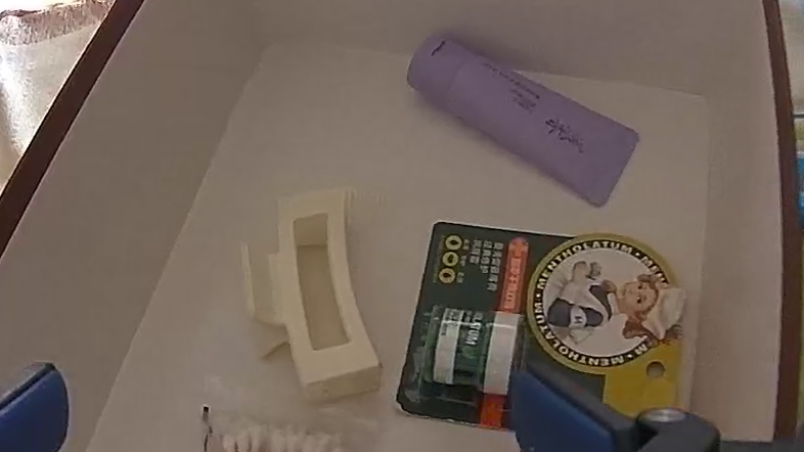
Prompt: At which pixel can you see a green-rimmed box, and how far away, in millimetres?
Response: I can't find the green-rimmed box in this picture.

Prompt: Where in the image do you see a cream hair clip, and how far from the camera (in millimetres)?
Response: x=313, y=300, 308 millimeters

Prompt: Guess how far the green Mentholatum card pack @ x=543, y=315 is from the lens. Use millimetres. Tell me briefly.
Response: Around 301 millimeters.

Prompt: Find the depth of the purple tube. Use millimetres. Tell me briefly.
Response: About 335 millimeters from the camera.

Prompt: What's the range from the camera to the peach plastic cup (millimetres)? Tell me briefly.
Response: This photo doesn't show any peach plastic cup.

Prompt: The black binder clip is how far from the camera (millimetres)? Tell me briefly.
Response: I don't see the black binder clip anywhere in the frame.

